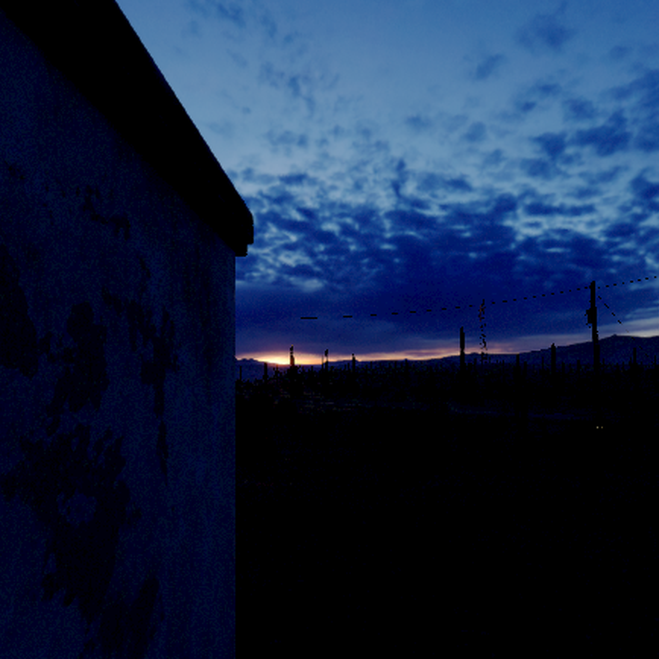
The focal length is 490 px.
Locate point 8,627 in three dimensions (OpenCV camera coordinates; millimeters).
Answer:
(-671, 626, 1059)

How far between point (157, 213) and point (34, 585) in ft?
4.12

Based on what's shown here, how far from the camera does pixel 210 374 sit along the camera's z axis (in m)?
2.48

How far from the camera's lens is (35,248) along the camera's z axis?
3.94 feet

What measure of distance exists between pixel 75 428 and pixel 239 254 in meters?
1.90

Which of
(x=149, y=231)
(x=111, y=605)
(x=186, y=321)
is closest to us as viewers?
(x=111, y=605)

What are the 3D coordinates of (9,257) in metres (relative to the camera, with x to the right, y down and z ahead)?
(-0.68, -0.15, 1.12)

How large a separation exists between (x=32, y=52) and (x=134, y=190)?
20.6 inches

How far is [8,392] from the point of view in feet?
3.58

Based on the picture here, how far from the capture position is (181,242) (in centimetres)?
214

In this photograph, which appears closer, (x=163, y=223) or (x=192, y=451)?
(x=163, y=223)

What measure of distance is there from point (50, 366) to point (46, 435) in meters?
0.16

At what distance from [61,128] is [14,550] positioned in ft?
3.29

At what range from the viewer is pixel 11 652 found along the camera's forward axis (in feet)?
3.49

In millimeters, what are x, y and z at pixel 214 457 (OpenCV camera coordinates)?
(-588, 659, 2514)

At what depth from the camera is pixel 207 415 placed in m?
2.41

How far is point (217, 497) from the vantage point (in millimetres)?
2545

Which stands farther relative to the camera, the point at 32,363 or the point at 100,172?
the point at 100,172

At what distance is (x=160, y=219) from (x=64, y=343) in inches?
30.4

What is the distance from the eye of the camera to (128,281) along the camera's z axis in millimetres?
1649

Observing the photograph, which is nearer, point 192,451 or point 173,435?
point 173,435

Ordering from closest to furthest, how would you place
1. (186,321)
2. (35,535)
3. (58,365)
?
1. (35,535)
2. (58,365)
3. (186,321)

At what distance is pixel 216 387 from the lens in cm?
257
